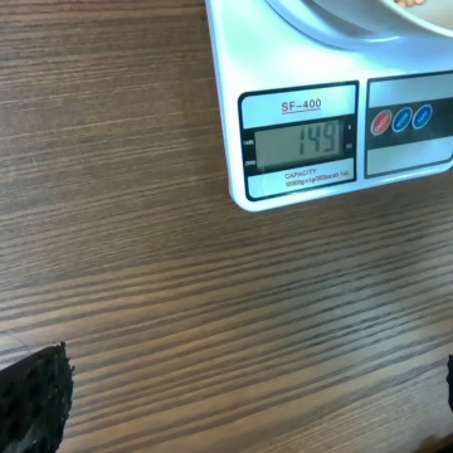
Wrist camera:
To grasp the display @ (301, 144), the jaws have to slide right.
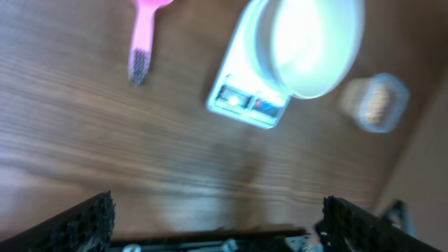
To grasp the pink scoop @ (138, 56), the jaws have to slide left.
